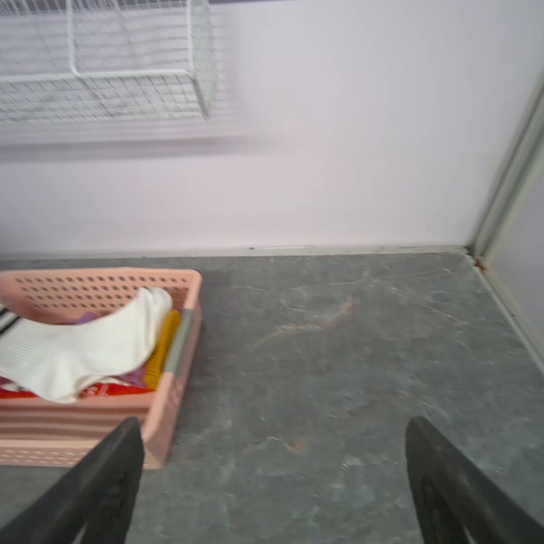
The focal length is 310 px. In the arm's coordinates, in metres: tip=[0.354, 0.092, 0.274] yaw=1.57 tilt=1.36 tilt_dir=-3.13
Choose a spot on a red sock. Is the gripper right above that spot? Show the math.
Red sock: pixel (111, 389)
Spot straight below the gripper: below the image
Offset right in the image ≈ -0.216 m
Offset up in the image ≈ 0.160 m
Image right, in the arm's axes = (cos(yaw), sin(yaw)) = (cos(1.57), sin(1.57)) = (0.001, 1.000)
Image up, in the arm's axes = (-sin(yaw), cos(yaw)) = (-1.000, 0.001)
Move = offset right · image right + offset up · image up = -0.216 · (0.001, 1.000) + 0.160 · (-1.000, 0.001) = (-0.160, -0.216) m
Target = tip + move = (0.354, 0.092) + (-0.160, -0.216) = (0.194, -0.124) m
Distance to move = √((-0.160)² + (-0.216)²) = 0.269 m
Lined up (within 0.02 m)? 0.269 ≥ 0.02, so no
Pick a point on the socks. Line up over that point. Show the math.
Socks: pixel (55, 357)
Spot straight below the gripper: below the image
Offset right in the image ≈ -0.273 m
Offset up in the image ≈ 0.174 m
Image right, in the arm's axes = (cos(yaw), sin(yaw)) = (cos(1.57), sin(1.57)) = (0.001, 1.000)
Image up, in the arm's axes = (-sin(yaw), cos(yaw)) = (-1.000, 0.001)
Move = offset right · image right + offset up · image up = -0.273 · (0.001, 1.000) + 0.174 · (-1.000, 0.001) = (-0.174, -0.273) m
Target = tip + move = (0.354, 0.092) + (-0.174, -0.273) = (0.180, -0.181) m
Distance to move = √((-0.174)² + (-0.273)²) = 0.324 m
Already lined up (within 0.02 m)? 0.324 ≥ 0.02, so no
